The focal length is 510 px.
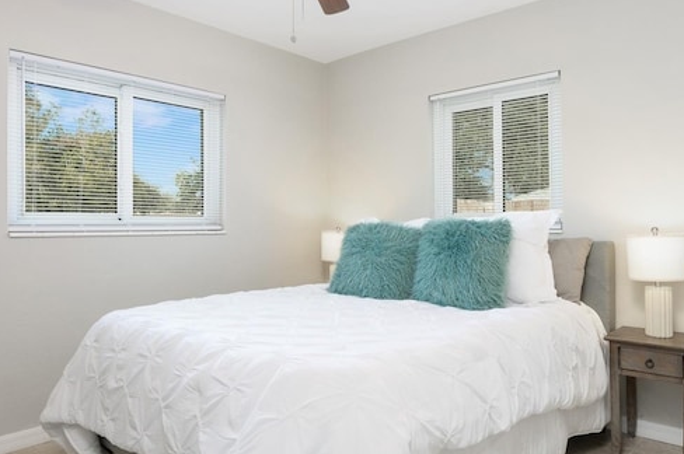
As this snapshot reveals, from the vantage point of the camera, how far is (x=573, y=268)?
2789mm

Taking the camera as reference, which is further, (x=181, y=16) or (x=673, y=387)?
(x=181, y=16)

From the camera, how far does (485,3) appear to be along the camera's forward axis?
3236 millimetres

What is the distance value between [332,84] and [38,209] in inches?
98.9

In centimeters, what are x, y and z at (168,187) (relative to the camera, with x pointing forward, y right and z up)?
(349, -119, 27)

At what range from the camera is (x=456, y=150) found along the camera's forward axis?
3695mm

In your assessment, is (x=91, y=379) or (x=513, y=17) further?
(x=513, y=17)

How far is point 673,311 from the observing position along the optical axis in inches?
108

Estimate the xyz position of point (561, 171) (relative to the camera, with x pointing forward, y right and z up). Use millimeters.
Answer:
(3148, 1331, 337)

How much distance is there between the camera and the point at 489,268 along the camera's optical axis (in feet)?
8.20

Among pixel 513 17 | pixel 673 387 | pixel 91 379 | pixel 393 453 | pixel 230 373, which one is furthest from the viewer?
pixel 513 17

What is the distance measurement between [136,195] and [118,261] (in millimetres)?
463

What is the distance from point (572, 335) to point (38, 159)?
2.94 metres

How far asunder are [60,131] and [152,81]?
2.14 ft

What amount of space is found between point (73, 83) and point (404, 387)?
8.73ft

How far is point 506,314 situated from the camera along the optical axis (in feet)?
7.40

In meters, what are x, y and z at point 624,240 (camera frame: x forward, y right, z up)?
(2.89, 1.57, -0.07)

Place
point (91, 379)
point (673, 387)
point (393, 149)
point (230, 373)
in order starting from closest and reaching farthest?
1. point (230, 373)
2. point (91, 379)
3. point (673, 387)
4. point (393, 149)

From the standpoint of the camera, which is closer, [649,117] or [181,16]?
[649,117]

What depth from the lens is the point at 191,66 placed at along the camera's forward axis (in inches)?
137

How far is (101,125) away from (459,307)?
2385mm

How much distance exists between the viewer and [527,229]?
2.69 meters

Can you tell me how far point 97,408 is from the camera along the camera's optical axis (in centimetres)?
206
